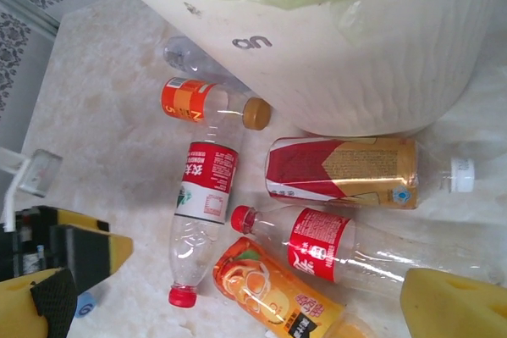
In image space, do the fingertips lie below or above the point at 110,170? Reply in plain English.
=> In the image, the fingertips are below the point at 110,170.
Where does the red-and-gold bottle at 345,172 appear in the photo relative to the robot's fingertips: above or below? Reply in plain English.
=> The red-and-gold bottle at 345,172 appears above the robot's fingertips in the photo.
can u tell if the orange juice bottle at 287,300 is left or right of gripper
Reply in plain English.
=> Relative to the gripper, the orange juice bottle at 287,300 is on the right.
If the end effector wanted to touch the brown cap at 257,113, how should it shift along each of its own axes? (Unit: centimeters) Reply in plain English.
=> The hand-frame displacement from the fingertips to the brown cap at 257,113 is 2.7 cm right, 5.4 cm down and 32.0 cm forward.
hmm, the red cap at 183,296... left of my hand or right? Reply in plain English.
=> Relative to the end effector, the red cap at 183,296 falls on the left.
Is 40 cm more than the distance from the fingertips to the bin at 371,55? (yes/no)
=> yes
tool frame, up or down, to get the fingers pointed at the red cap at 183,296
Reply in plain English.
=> In the gripper's frame, pointing straight at the red cap at 183,296 requires the gripper to move down.
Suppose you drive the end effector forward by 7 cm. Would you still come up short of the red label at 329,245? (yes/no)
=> yes
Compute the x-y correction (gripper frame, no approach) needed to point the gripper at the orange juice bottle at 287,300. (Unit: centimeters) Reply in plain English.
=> To center the orange juice bottle at 287,300 on the tool axis, the gripper moves 4.7 cm right and 17.5 cm down.
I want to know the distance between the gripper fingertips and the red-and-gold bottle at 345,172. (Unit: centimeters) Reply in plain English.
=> The red-and-gold bottle at 345,172 lies roughly 23.3 cm from the fingertips.
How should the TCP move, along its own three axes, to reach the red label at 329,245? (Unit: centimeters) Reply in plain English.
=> Measured from the fingertips in the end effector's frame, the red label at 329,245 lies 8.3 cm right, 12.4 cm down and 16.3 cm forward.
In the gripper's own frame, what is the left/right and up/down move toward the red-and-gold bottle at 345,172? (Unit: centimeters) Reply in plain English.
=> The sideways and vertical offset from the gripper's axis to the red-and-gold bottle at 345,172 is 10.0 cm right and 7.0 cm down.
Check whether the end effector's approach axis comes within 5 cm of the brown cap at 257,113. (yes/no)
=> no
